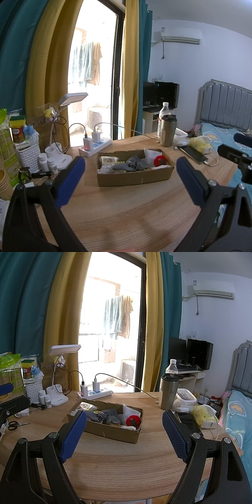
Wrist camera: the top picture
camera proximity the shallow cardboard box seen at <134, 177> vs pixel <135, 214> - Pixel <135, 214>.
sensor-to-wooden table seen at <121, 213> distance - 10.2 inches.
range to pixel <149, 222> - 8.9 inches.
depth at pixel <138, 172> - 13.3 inches.
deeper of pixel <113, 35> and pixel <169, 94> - Pixel <169, 94>.
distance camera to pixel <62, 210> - 9.2 inches.
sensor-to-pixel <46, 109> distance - 18.2 inches.
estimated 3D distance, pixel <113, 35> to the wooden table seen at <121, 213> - 67.2 inches.
